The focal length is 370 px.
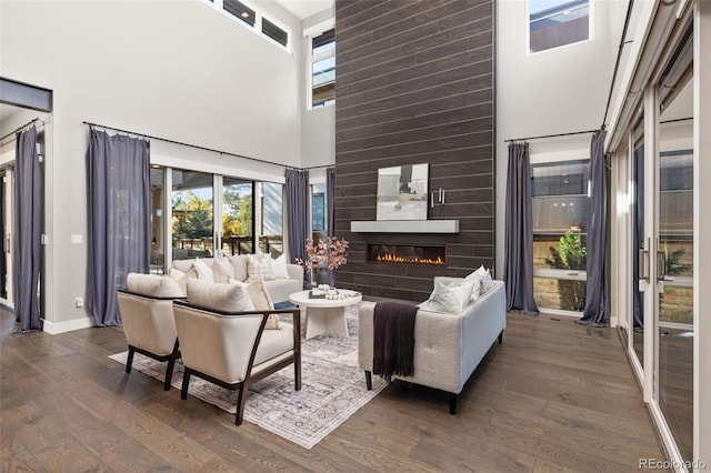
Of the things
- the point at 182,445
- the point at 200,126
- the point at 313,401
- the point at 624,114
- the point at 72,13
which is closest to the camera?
the point at 182,445

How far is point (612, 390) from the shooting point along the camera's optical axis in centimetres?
282

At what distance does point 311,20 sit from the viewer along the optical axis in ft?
25.0

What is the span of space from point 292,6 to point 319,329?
6.46m

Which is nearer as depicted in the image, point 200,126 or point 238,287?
point 238,287

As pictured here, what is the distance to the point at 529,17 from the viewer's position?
541 cm

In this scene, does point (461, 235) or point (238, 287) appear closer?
point (238, 287)

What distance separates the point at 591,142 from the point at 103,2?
6.52 m

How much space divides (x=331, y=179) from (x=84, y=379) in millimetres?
5151

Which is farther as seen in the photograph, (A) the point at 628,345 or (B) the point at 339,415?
(A) the point at 628,345

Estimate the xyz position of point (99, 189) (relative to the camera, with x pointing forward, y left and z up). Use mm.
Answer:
(4539, 3157, 582)

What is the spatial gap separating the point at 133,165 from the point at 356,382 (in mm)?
4106

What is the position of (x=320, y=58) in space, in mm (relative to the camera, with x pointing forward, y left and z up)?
(7699, 732, 3728)

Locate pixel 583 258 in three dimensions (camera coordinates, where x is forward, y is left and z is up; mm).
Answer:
(5074, -3146, -299)

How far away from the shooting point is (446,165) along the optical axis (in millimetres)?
5793

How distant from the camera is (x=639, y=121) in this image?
2984 mm

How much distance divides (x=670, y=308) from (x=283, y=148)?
6.62 metres

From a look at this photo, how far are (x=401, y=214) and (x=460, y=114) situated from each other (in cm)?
179

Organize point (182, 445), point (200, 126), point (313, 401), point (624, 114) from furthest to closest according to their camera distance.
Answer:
point (200, 126) → point (624, 114) → point (313, 401) → point (182, 445)

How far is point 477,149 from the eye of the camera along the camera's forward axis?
5.54 metres

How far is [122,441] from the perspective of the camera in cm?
215

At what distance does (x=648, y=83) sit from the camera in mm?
2416

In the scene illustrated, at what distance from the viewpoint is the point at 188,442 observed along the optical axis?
2.13 metres
